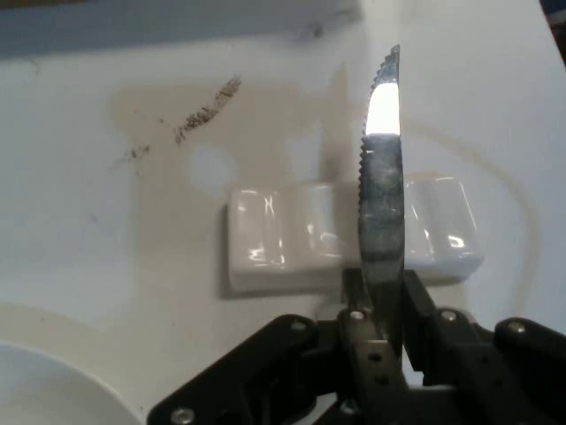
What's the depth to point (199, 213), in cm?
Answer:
23.9 centimeters
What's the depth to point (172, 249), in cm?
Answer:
23.2 centimeters
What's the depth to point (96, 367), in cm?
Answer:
21.0 centimeters
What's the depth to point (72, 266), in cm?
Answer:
22.6 centimeters
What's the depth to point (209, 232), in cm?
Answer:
23.6 centimeters
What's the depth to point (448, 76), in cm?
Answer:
27.6 centimeters
